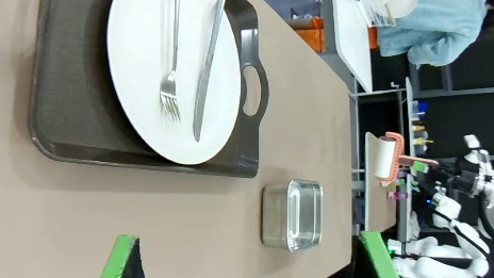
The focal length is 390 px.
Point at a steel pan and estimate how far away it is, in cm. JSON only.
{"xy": [291, 216], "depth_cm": 63.9}
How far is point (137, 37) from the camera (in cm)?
40.1
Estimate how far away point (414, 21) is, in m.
1.82
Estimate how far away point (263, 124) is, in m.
0.69
